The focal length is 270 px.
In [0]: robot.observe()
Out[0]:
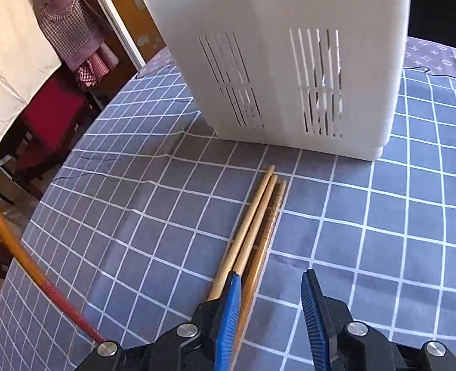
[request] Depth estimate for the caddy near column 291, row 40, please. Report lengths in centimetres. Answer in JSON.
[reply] {"answer_cm": 11}
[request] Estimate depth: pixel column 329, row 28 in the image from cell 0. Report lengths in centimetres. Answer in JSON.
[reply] {"answer_cm": 10}
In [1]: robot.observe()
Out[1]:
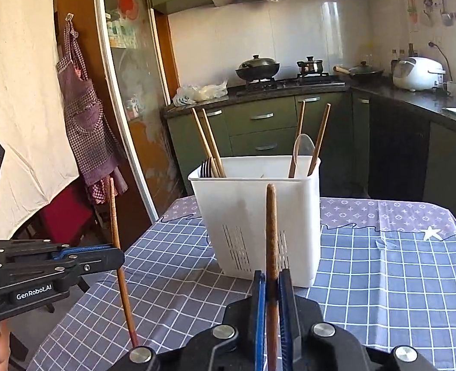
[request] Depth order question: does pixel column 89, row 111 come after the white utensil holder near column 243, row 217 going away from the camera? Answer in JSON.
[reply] {"answer": true}
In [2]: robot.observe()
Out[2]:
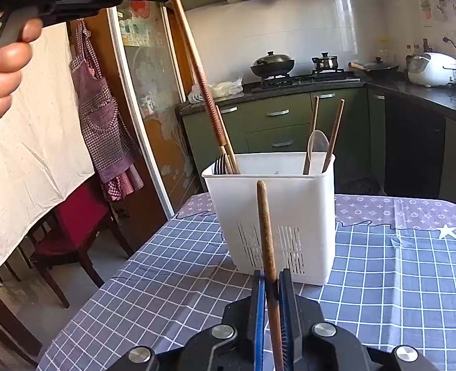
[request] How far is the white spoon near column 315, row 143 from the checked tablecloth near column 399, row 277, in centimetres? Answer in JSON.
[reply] {"answer_cm": 20}
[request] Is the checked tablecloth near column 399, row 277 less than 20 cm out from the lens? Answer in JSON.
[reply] {"answer": false}
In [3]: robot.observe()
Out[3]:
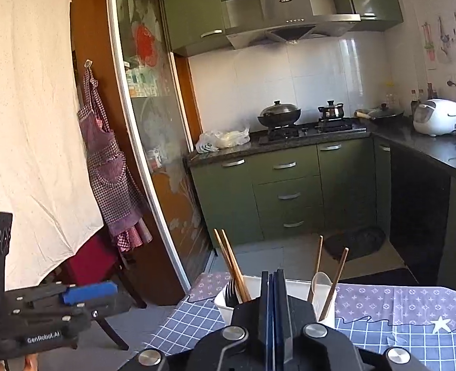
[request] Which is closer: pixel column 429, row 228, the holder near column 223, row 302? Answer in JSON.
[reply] {"answer": "holder near column 223, row 302"}
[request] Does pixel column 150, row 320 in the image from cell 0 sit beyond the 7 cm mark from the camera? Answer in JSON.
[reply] {"answer": true}
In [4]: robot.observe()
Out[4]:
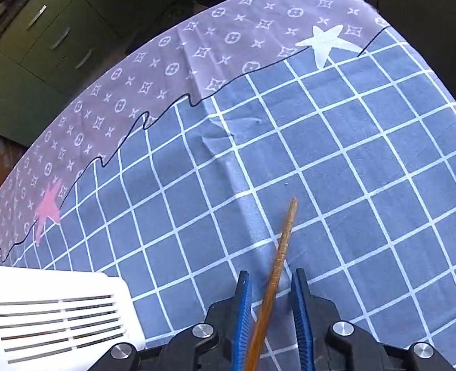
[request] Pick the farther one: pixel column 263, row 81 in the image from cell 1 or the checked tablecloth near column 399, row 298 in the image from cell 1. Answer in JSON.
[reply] {"answer": "pixel column 263, row 81 in the image from cell 1"}
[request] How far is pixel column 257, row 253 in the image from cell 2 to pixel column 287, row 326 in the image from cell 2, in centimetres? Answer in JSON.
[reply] {"answer_cm": 25}
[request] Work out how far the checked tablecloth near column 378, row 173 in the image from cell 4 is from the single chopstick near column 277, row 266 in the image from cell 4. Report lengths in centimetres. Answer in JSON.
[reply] {"answer_cm": 7}
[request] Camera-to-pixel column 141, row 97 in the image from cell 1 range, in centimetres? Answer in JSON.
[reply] {"answer_cm": 149}
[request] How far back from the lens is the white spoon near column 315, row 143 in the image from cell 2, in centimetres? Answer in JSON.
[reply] {"answer_cm": 28}
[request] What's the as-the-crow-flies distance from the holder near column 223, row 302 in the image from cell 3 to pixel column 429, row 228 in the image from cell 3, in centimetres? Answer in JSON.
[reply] {"answer_cm": 114}
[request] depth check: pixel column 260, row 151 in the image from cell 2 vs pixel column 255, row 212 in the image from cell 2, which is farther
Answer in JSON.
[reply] {"answer": "pixel column 260, row 151 in the image from cell 2"}
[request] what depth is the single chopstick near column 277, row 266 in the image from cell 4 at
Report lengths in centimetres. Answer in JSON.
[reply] {"answer_cm": 12}
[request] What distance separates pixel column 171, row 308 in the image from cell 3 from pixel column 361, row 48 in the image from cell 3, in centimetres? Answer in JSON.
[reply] {"answer_cm": 250}
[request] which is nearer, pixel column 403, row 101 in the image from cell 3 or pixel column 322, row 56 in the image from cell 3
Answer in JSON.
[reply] {"answer": "pixel column 403, row 101 in the image from cell 3"}
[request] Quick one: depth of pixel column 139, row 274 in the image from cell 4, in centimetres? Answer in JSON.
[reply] {"answer_cm": 15}
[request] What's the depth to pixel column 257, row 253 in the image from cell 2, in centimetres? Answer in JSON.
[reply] {"answer_cm": 33}
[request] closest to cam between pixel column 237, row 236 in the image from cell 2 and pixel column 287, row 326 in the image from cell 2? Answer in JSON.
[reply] {"answer": "pixel column 287, row 326 in the image from cell 2"}
